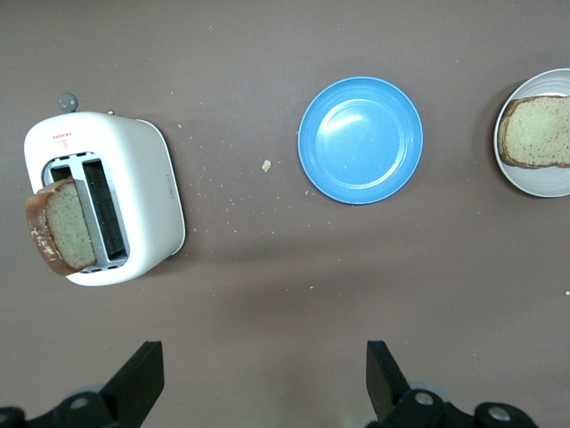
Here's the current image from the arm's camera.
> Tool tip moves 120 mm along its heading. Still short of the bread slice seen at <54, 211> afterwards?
yes
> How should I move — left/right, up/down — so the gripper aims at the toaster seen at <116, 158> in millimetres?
left: 202 mm, up: 112 mm
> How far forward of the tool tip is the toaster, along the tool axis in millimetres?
around 270 mm
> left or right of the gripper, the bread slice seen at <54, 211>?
left
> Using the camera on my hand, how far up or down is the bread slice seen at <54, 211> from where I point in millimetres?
up: 50 mm
